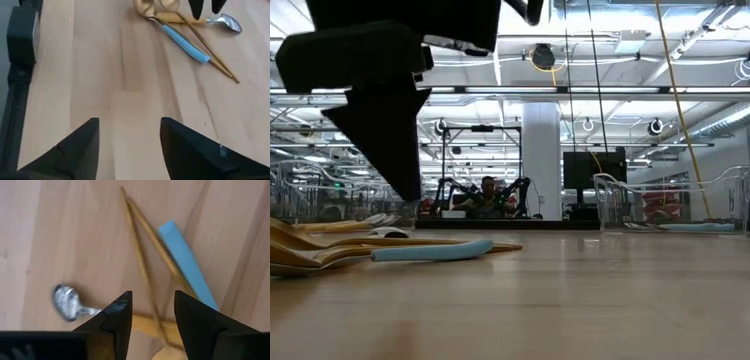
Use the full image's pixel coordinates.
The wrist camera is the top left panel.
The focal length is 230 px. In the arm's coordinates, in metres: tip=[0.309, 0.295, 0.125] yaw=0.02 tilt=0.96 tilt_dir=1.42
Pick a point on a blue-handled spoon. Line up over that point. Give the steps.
Blue-handled spoon: pixel (186, 41)
Spot straight below the gripper: (88, 177)
Gap right in the image ~ 0.141 m
Gap up in the image ~ 0.206 m
Image right, in the arm's axes = (cos(yaw), sin(yaw)) = (cos(0.02), sin(0.02)) = (1.000, 0.020)
Image up, in the arm's axes = (-sin(yaw), cos(yaw)) = (-0.020, 1.000)
Move = gap right * image right + gap up * image up = 0.141 * (1.000, 0.020) + 0.206 * (-0.020, 1.000) = (0.137, 0.209) m
Target = tip + move = (0.309, 0.295) + (0.137, 0.209) = (0.446, 0.504) m
Distance to move = sqrt(0.137**2 + 0.209**2) = 0.250 m
Lined up to begin with (within 0.02 m)? 0.250 >= 0.02, so no
